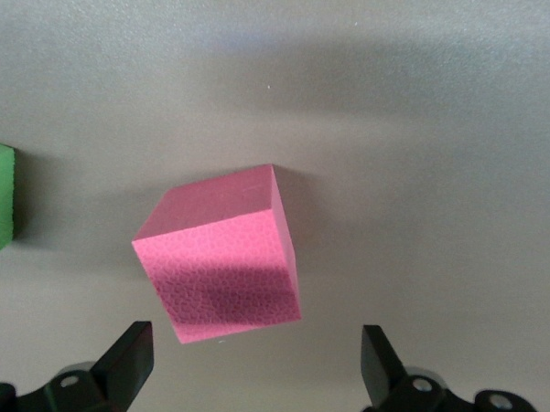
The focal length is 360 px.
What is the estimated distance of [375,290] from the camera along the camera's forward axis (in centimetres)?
23.4

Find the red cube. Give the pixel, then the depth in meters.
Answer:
(221, 256), 0.150 meters

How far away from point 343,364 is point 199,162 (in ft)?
0.602

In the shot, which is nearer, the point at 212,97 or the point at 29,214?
the point at 212,97

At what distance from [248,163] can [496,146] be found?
13.8 cm

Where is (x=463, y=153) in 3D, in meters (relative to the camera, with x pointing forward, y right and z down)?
(0.195, 0.105, -0.030)

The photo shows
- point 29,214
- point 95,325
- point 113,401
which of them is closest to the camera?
point 113,401

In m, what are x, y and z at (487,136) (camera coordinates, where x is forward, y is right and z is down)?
(0.192, 0.117, -0.038)

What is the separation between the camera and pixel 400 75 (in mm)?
177

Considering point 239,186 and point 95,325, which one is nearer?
point 239,186

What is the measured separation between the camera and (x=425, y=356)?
26.2 cm

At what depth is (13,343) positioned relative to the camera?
0.796ft

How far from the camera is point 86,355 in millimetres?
250

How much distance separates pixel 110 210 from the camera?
203 millimetres

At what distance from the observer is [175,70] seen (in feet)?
0.569

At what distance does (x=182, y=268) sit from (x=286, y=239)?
0.185 ft

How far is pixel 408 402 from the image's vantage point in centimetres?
9.5

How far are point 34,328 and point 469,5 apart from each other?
317mm
